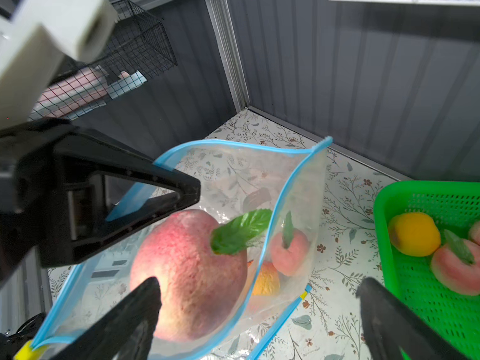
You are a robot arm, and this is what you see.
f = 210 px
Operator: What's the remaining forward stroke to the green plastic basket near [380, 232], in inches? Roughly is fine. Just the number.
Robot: 8
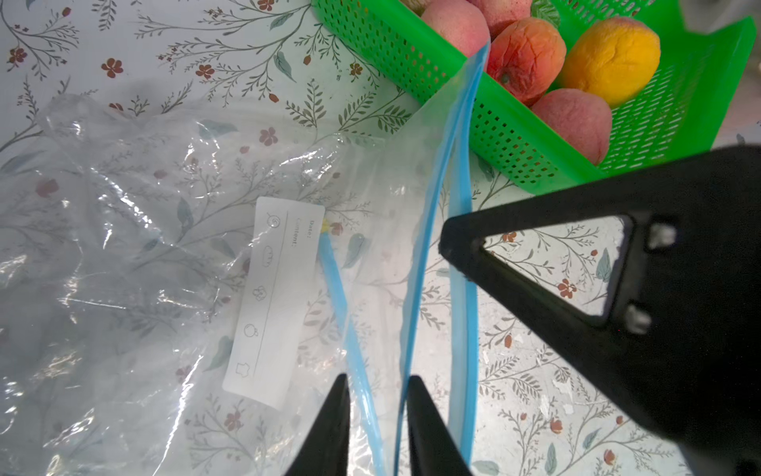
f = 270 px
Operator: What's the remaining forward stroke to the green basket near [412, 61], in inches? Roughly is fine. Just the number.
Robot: 7
